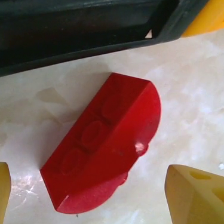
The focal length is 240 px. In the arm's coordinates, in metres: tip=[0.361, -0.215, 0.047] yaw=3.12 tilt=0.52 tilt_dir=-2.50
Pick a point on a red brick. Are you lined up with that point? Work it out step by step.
Red brick: at (102, 141)
Where the gripper would land: (88, 175)
Gap right in the picture: about 0.007 m
Gap up in the picture: about 0.013 m
Picture right, in the arm's axes = (cos(yaw), sin(yaw)) = (cos(3.12), sin(3.12)) = (-1.000, 0.022)
Picture up, in the arm's axes = (-sin(yaw), cos(yaw)) = (-0.022, -1.000)
Move = gap right * picture right + gap up * picture up = 0.007 * (-1.000, 0.022) + 0.013 * (-0.022, -1.000) = (-0.007, -0.013) m
New position = tip + move = (0.361, -0.215) + (-0.007, -0.013) = (0.354, -0.228) m
Distance to move = sqrt((-0.007)^2 + (-0.013)^2) = 0.015 m
Lined up (within 0.02 m)? 0.015 < 0.02, so yes
